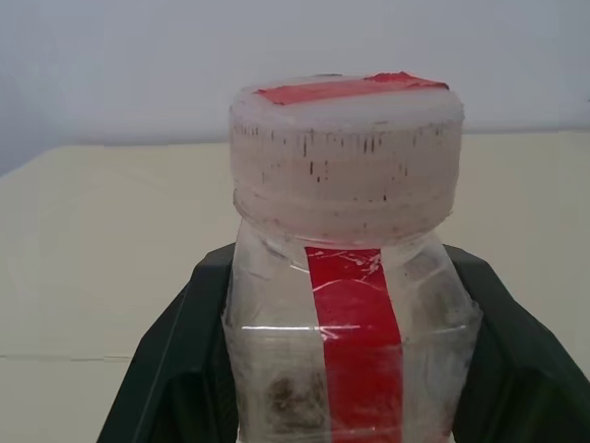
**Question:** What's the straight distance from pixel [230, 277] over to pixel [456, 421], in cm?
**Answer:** 4.7

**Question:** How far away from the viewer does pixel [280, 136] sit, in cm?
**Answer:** 5.6

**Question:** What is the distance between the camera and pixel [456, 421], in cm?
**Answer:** 7.0

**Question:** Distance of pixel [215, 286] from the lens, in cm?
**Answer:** 7.1

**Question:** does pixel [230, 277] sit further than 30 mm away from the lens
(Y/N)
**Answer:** Y

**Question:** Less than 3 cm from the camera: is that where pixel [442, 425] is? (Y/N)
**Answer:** N

